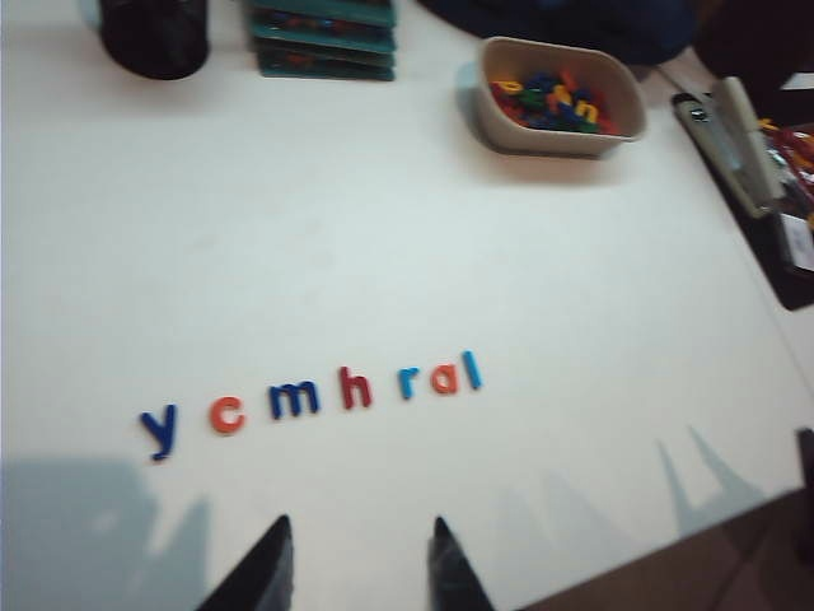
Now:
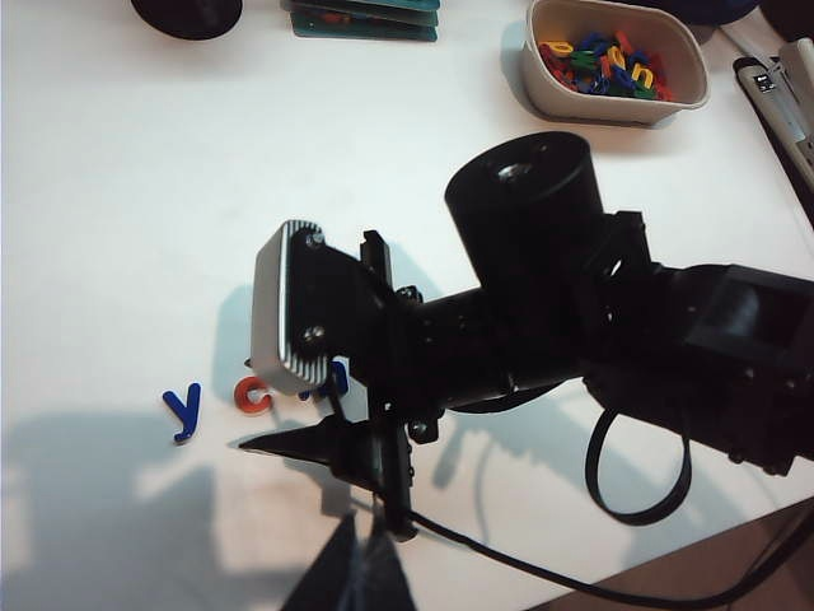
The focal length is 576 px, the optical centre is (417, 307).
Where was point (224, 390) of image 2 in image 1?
[199, 410]
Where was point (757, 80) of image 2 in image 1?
[693, 114]
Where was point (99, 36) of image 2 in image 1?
[74, 77]
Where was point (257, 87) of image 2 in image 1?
[227, 124]
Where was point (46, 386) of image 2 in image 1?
[24, 411]
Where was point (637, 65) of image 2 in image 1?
[581, 102]
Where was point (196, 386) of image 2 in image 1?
[172, 407]
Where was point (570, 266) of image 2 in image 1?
moved
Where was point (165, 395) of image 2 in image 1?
[142, 416]
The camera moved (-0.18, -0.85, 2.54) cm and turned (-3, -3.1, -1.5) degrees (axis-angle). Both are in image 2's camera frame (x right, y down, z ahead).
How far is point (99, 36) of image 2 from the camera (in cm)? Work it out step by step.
Match in image 1: (74, 77)
Lens distortion: small
Corrected for the turn = (74, 77) rotated by (3, 3.1, 1.5) degrees = (114, 40)
Shift in x = 114 - 99 = 15 px
Pixels from centre = 114 - 417 = -303 px
Depth = (focal length × move right - pixels from centre × move ahead) / shift = (576 × (-0.18) - (-303) × 2.54) / 15 = (-103.68 - (-769.62)) / 15 = 665.94 / 15 = 44.4 cm
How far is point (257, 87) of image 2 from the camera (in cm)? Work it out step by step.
Match in image 1: (227, 124)
Lens distortion: small
Corrected for the turn = (227, 124) rotated by (3, 3.1, 1.5) degrees = (263, 89)
Shift in x = 263 - 257 = 6 px, too small to triangulate
Depth by eye ≈ 46.1 cm
